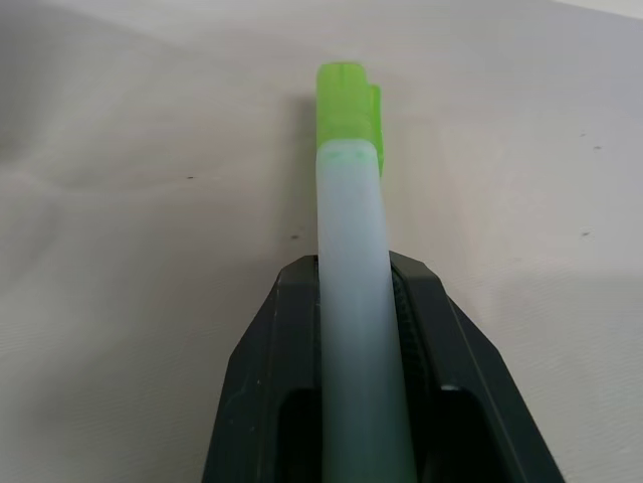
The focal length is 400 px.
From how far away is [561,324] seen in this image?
9.9cm

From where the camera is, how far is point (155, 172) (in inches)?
4.85

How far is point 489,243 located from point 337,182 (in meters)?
0.05

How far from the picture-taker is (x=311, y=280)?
77mm

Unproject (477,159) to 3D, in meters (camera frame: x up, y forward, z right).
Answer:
(0.027, 0.129, 0.053)

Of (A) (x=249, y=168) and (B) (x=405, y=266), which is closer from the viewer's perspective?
(B) (x=405, y=266)

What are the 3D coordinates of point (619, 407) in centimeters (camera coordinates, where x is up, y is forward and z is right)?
(-3.7, 8.8, 6.8)

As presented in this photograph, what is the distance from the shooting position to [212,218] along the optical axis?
114 millimetres

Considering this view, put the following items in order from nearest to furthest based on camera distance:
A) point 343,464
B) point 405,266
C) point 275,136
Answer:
1. point 343,464
2. point 405,266
3. point 275,136

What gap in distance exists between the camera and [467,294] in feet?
0.34

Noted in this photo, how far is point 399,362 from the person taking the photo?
68 mm

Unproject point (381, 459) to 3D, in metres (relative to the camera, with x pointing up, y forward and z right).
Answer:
(-0.034, 0.062, 0.010)

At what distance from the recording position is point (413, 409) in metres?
0.06

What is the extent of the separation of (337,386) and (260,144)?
0.288ft

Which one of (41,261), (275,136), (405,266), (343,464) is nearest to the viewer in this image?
(343,464)

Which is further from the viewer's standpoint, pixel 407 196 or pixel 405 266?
pixel 407 196

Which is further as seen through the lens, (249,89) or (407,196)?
(249,89)

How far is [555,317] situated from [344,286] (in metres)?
0.06

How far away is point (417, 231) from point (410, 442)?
0.06 m

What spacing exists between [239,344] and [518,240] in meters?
0.09

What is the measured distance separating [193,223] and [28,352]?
0.05 m

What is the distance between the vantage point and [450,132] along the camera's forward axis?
0.14m

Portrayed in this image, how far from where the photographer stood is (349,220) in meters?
0.09
